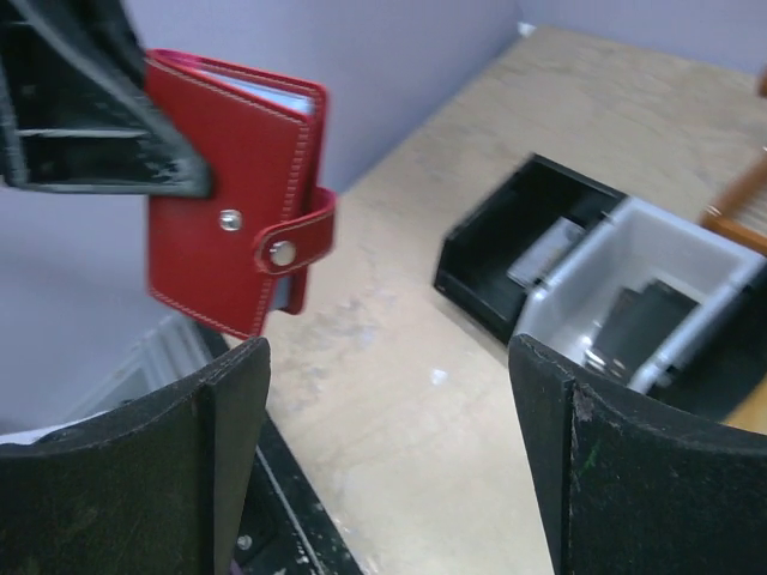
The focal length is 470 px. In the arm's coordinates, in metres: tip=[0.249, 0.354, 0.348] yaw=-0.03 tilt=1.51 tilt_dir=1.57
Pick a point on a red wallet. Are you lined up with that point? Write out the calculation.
Red wallet: at (222, 248)
Where the gripper would land if lowered vertically: (537, 517)
Error right in the picture ≈ -0.075 m
Error up in the picture ≈ 0.059 m
Picture right, in the arm's axes = (cos(yaw), sin(yaw)) = (cos(-0.03), sin(-0.03)) = (1.000, -0.030)
Picture up, in the arm's axes = (-sin(yaw), cos(yaw)) = (0.030, 1.000)
Move = error right × picture right + error up × picture up = -0.075 × (1.000, -0.030) + 0.059 × (0.030, 1.000) = (-0.073, 0.061) m
New position = tip + move = (0.249, 0.354) + (-0.073, 0.061) = (0.176, 0.415) m
Distance to move = √((-0.073)² + 0.061²) = 0.095 m
Lined up (within 0.02 m)? 0.095 ≥ 0.02, so no
